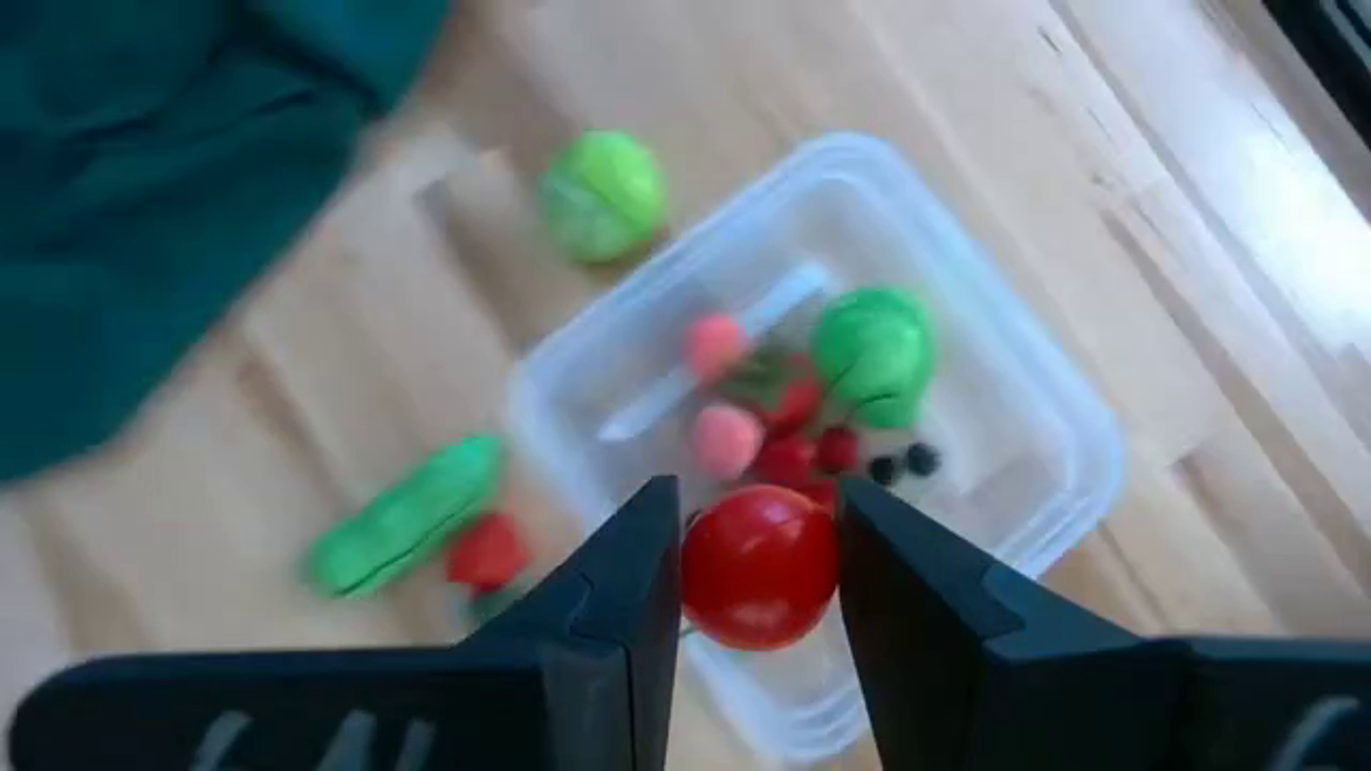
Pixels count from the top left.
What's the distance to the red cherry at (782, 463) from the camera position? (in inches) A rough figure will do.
About 11 inches.
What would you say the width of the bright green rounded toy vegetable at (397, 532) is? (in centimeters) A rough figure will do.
About 3 centimeters.
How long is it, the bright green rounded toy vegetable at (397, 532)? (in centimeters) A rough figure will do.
About 8 centimeters.
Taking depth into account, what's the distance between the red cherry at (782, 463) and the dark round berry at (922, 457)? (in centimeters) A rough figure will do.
About 7 centimeters.
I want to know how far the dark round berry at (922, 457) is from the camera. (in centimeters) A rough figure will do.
About 30 centimeters.
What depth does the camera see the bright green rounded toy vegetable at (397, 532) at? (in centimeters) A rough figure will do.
About 27 centimeters.
